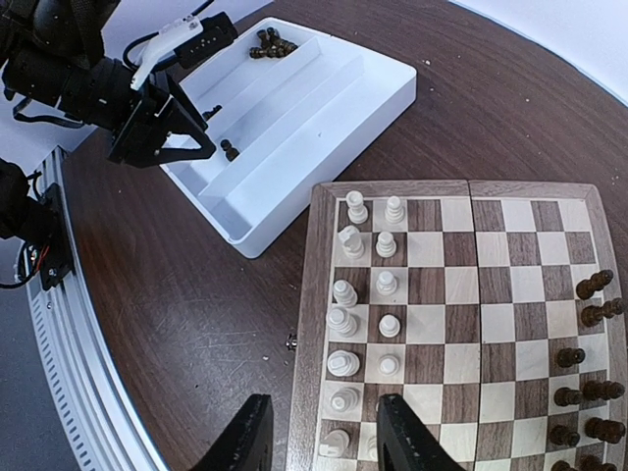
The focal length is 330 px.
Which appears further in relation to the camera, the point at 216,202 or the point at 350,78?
the point at 350,78

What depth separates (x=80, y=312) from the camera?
336mm

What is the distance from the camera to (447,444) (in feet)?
0.644

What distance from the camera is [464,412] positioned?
0.204 meters

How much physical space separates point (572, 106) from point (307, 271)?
1.260ft

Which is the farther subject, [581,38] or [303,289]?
[581,38]

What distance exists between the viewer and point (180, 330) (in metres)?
0.303

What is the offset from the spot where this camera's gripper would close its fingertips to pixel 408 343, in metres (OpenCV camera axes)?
(0.066, 0.029, 0.142)

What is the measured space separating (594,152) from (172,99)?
0.440 m

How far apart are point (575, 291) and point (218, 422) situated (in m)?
0.330

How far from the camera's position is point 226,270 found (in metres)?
0.319

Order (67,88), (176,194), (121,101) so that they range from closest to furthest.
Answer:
1. (67,88)
2. (121,101)
3. (176,194)

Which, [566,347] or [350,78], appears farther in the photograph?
[350,78]

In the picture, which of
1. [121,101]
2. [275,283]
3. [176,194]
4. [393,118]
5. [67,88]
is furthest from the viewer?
[176,194]

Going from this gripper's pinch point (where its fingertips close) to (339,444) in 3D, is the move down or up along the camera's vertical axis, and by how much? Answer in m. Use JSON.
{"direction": "down", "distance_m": 0.097}

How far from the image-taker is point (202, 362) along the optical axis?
28.5 cm

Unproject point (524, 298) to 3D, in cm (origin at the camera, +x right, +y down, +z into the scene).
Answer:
(16.3, 5.2, 22.6)

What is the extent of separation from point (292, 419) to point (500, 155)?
31.9cm

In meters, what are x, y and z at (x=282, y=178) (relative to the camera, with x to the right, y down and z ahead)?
(-0.039, -0.057, 0.346)

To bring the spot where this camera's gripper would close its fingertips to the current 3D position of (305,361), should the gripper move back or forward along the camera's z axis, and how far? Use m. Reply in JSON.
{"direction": "forward", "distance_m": 0.154}

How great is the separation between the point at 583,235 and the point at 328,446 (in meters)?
0.278

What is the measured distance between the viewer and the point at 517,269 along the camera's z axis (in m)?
0.237

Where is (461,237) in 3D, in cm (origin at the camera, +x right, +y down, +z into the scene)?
(11.8, 0.4, 25.8)

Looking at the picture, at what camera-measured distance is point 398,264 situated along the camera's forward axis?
26.1 centimetres

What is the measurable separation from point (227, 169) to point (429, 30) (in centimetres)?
35.8

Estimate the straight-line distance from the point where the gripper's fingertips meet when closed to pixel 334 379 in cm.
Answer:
15.5

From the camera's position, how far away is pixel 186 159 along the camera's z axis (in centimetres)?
29.3
